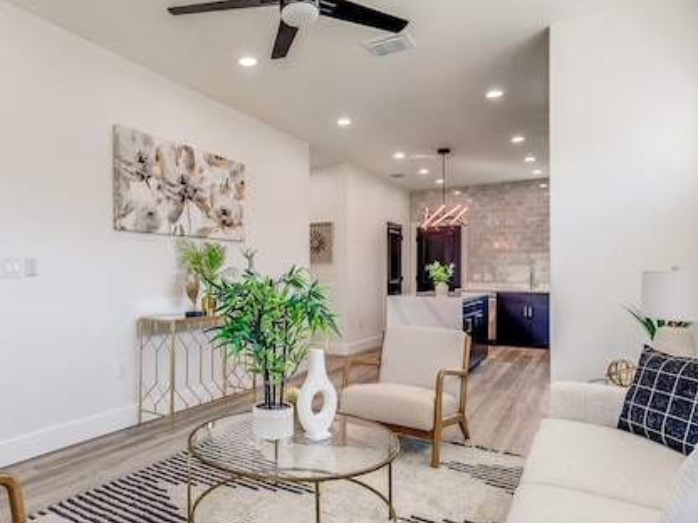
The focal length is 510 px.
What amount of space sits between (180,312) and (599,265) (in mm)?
3022

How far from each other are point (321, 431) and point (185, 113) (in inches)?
119

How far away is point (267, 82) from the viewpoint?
417 centimetres

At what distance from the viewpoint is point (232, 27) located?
3.22m

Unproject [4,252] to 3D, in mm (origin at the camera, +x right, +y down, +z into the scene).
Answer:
(-2055, -55, 2786)

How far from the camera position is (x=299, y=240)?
5.64 m

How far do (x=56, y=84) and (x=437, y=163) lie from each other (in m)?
5.28

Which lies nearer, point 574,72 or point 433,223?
point 574,72

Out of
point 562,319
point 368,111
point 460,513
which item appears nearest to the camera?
point 460,513

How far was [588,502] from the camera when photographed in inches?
67.1

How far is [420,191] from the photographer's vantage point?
9.49 m

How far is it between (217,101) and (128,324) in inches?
85.1

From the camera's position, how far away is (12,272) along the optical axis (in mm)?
2820

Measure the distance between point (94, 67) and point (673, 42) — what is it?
3617mm

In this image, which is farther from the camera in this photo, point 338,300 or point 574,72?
point 338,300

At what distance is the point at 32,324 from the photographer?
2.93 meters

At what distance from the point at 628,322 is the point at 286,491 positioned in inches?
89.6

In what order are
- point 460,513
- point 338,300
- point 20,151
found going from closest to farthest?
point 460,513, point 20,151, point 338,300

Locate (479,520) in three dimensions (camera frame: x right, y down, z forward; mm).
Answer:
(572, 1173, 2382)

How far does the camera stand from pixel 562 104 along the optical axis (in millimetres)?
3415

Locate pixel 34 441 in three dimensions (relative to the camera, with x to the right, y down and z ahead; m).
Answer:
(-1.95, 1.12, 2.91)

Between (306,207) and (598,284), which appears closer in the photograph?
(598,284)

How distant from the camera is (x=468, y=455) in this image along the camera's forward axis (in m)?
3.20
